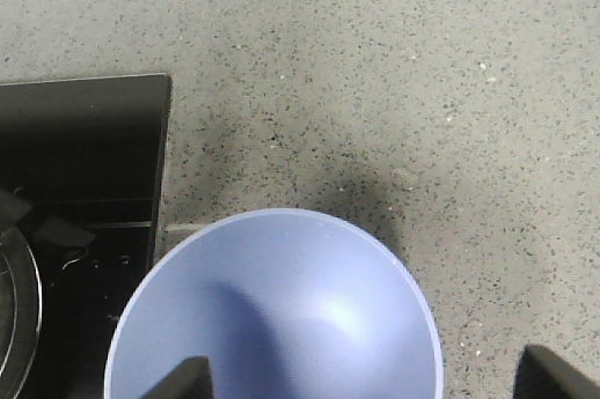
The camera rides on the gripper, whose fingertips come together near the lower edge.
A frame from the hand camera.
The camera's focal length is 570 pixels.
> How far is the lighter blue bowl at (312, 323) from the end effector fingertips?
20.2cm
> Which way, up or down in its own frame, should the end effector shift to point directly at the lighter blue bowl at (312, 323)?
down
